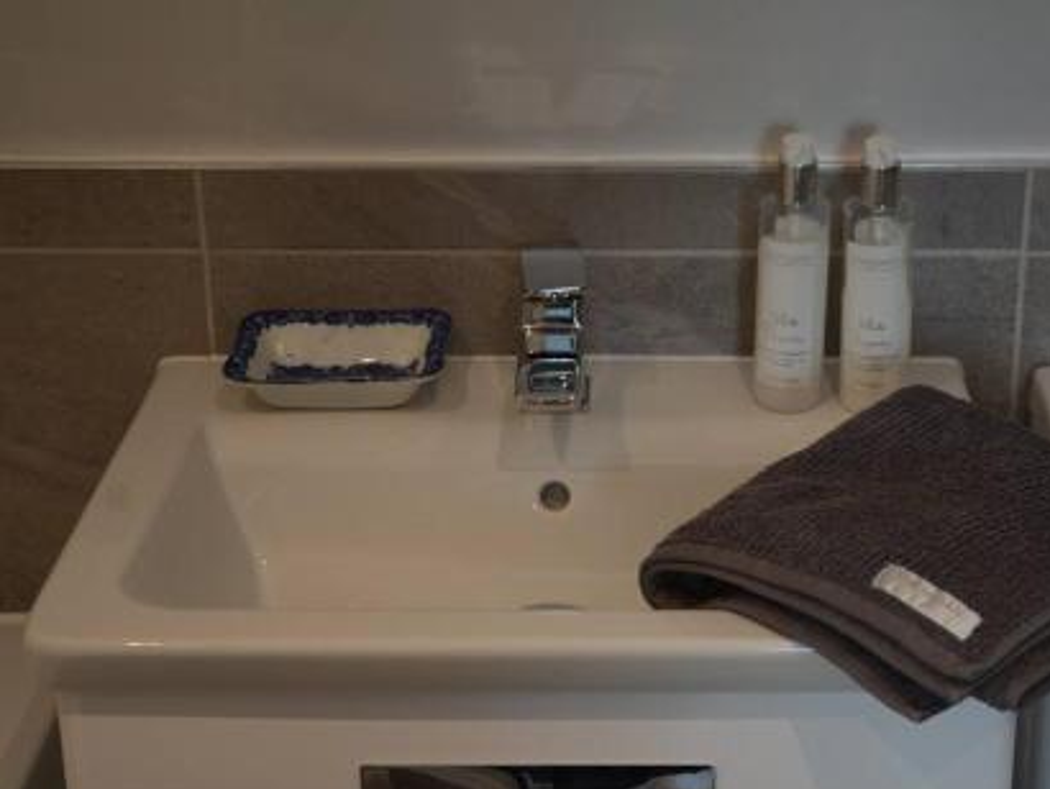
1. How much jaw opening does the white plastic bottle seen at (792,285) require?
0.04m
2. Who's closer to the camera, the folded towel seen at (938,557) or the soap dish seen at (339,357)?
the folded towel
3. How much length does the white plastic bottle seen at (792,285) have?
0.18m
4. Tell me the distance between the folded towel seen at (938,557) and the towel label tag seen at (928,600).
0.04m
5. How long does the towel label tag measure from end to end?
0.06m
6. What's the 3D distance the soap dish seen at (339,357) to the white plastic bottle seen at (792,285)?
0.31m
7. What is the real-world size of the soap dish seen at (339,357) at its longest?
0.15m
